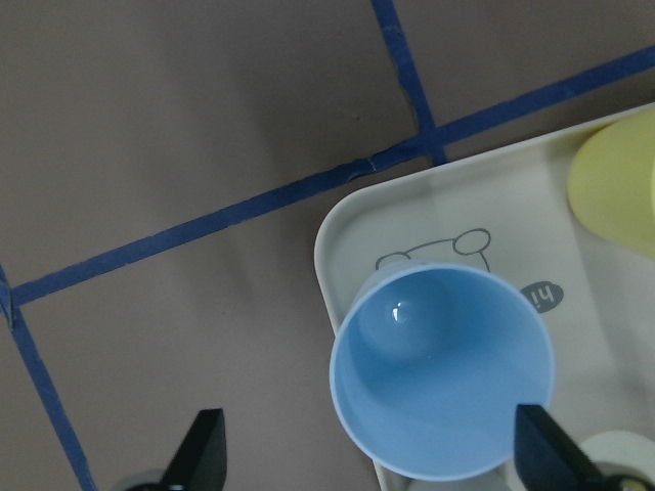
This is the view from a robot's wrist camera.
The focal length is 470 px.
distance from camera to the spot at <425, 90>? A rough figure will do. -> 238mm.
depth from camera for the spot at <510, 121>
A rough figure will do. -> 238mm.
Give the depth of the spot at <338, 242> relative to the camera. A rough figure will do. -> 242mm.
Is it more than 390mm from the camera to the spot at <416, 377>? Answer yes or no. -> No.
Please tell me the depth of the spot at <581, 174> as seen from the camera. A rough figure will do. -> 216mm.
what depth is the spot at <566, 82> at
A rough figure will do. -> 235mm.
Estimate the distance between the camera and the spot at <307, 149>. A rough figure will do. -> 242mm.
